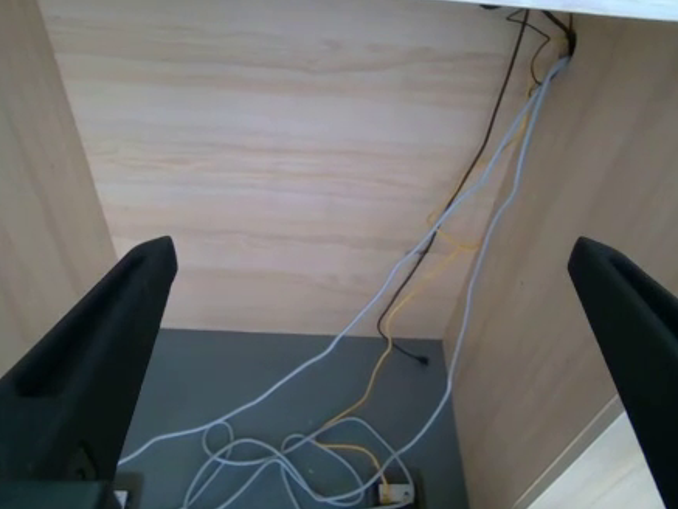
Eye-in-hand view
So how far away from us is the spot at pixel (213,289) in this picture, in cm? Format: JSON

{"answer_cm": 115.3}

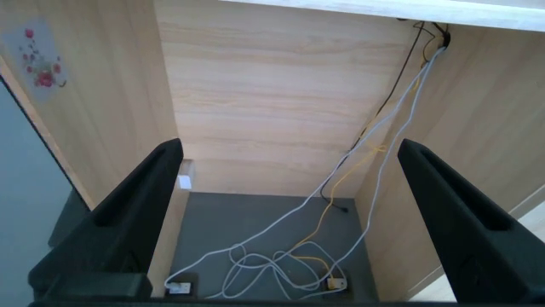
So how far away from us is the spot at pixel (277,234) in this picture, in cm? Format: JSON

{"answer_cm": 115.2}

